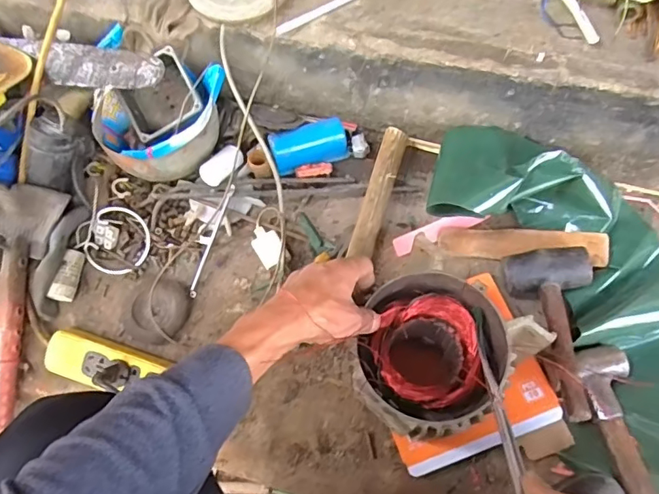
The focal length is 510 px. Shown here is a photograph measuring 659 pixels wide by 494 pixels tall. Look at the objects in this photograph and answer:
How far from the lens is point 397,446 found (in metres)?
0.617

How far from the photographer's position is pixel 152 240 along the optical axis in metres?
0.739

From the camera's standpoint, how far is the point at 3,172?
0.723 metres

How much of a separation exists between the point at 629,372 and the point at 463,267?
237mm

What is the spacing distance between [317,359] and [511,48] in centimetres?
47.4

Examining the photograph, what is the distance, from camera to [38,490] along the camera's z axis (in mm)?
278

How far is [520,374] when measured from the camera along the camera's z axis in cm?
63.5

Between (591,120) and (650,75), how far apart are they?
0.265ft

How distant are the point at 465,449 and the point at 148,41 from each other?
27.44 inches

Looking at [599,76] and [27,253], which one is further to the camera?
[27,253]

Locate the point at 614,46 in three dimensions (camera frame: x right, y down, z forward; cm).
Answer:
(36.3, -25.6, 64.3)

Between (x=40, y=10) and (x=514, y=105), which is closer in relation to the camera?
(x=514, y=105)

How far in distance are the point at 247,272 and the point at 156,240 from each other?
14.2 centimetres

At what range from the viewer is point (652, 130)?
2.178 ft

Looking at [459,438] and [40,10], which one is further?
[40,10]

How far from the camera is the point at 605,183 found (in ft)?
2.259

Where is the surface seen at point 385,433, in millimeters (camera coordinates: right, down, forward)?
(70, 234, 634)

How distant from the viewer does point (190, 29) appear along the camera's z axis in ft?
2.305

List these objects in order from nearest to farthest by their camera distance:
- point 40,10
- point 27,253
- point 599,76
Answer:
point 599,76
point 27,253
point 40,10

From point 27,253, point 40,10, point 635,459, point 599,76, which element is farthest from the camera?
point 40,10

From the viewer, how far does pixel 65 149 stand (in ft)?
2.285

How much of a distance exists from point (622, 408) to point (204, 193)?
0.617 meters

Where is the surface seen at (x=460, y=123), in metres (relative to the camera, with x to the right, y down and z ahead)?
(0.192, -0.182, 0.741)
